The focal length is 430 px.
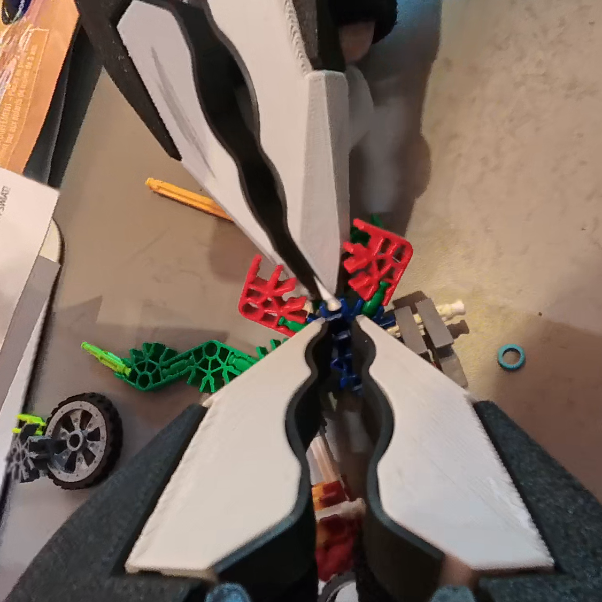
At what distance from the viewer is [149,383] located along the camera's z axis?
0.207 m

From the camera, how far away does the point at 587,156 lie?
164 mm

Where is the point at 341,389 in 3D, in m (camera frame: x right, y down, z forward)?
(0.017, 0.037, 0.168)

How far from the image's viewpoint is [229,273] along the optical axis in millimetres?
213

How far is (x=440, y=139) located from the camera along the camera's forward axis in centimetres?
19.1

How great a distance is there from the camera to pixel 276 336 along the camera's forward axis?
7.60 inches

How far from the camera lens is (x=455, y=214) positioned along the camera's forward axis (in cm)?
17.8

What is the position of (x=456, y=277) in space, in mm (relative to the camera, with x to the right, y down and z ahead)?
(63, -8, 169)

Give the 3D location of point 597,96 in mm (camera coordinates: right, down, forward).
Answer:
(116, -77, 170)

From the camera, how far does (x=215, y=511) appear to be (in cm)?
6.8

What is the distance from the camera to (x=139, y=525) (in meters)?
0.067

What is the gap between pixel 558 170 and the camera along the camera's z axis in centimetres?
16.7
